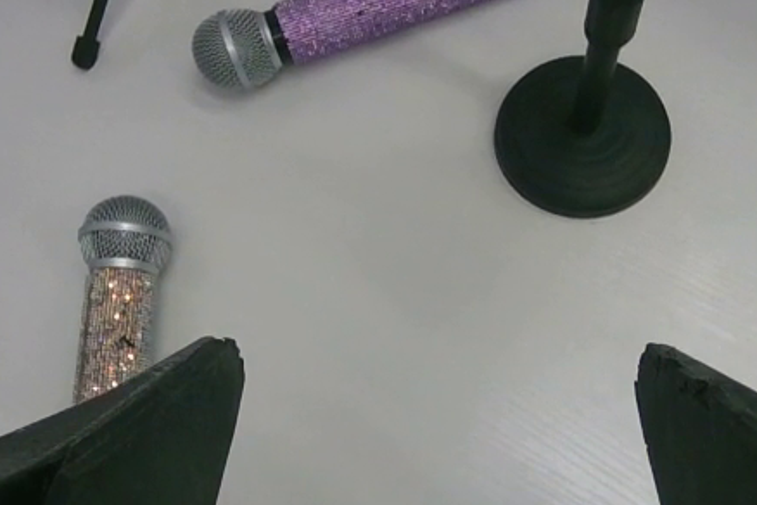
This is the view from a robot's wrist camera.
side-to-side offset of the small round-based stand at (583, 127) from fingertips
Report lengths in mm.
right by 84 mm
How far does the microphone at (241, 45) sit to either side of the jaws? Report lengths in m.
left by 0.125 m
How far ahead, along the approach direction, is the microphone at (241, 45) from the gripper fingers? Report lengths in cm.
approx. 29.4 cm
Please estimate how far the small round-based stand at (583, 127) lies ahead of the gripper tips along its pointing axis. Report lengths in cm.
approx. 24.5 cm
